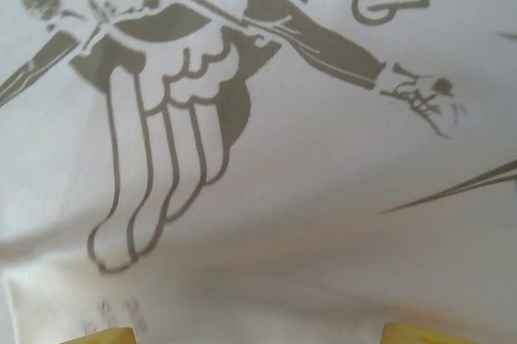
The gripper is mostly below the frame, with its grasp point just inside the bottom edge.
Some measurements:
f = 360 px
(1) What left-right and up-down translation of the end effector aligns it with the t-shirt at <327, 216>, leaving depth alone in mm? Answer in a sentence.
Solution: That's 18 mm right and 29 mm up.
(2) How far to go forward till I'm level with the t-shirt at <327, 216> in mm? Tell me briefly.
Solution: About 16 mm along the axis.
